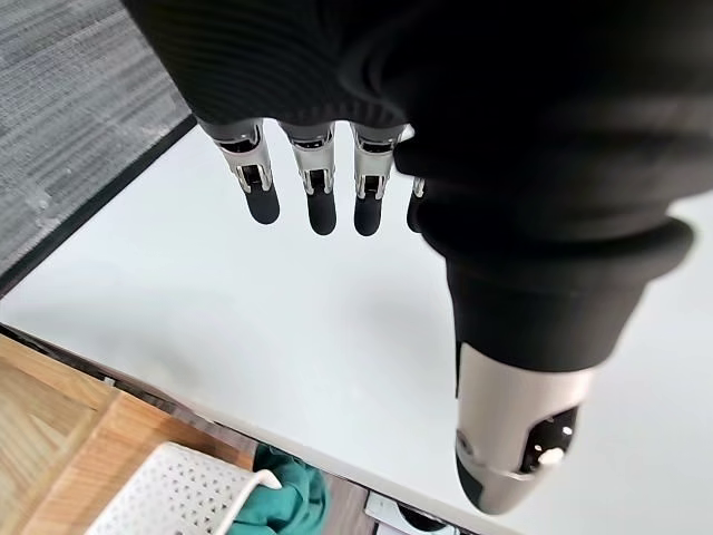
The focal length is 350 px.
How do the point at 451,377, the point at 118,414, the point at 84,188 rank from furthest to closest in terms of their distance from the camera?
the point at 84,188
the point at 118,414
the point at 451,377

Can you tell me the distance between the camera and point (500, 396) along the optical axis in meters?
0.072

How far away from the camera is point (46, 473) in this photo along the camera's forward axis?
27.9cm

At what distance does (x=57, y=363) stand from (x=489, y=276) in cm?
45.4

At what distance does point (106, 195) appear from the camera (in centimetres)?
60.4

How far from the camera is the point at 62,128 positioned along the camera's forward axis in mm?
543

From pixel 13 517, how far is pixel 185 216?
0.364 metres

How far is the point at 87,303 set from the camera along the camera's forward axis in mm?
435

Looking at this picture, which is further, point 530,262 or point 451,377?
point 451,377

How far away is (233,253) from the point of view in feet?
1.359

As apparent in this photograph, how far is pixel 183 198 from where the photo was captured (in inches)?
20.85

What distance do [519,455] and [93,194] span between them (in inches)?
29.39

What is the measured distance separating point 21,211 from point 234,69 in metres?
0.661

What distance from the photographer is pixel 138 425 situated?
312 mm

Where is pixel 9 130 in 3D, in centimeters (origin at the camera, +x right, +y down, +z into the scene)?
(-49.8, -22.0, 48.2)

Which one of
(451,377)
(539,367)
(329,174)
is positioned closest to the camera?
(539,367)

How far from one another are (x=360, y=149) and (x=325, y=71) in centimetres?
7.4

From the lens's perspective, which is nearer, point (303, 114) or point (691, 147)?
point (691, 147)

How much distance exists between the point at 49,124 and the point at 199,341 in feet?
1.553

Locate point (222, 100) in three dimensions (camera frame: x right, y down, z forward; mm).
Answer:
(-32, -41, 78)

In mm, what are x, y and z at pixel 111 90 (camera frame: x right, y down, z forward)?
(-429, -334, 592)

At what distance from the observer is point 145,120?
0.649 m

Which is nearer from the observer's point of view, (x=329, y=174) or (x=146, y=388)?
(x=329, y=174)
